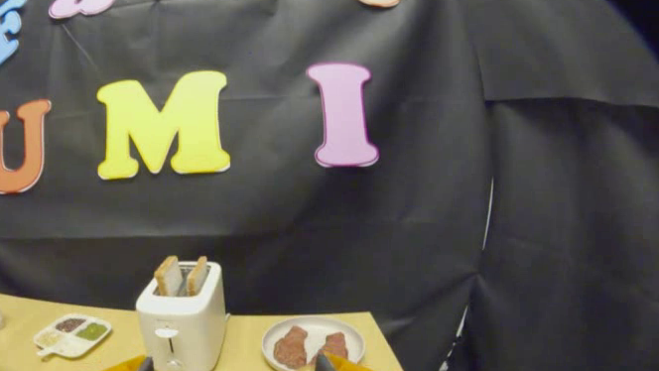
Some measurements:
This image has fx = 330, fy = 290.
[request] Along the viewing direction, how far away is pixel [134, 153]? Tell me briefly.
[reply] Close to 72.7 centimeters.
[request] Need the closer of pixel [80, 138] and pixel [369, 70] to the camera. Answer in a sentence.
[reply] Pixel [80, 138] is closest.
[request] Which lies at the greater depth: pixel [162, 179] or pixel [497, 161]? Answer in a sentence.
[reply] Pixel [497, 161] is further away.
[request] How far is pixel [497, 161] away from pixel [301, 325]? Tell me briefly.
[reply] roughly 77.5 centimeters
[request] Estimate the camera's range to pixel [301, 325]. Answer in a sentence.
[reply] Pixel [301, 325] sits about 62.5 centimeters away.
[request] distance camera pixel [271, 262]
Answer in a sentence.
[reply] Pixel [271, 262] sits about 81.2 centimeters away.
[request] Roughly how far is pixel [134, 153] from pixel [369, 70] in the actual scene? Tell me briefly.
[reply] Just about 69.6 centimeters.
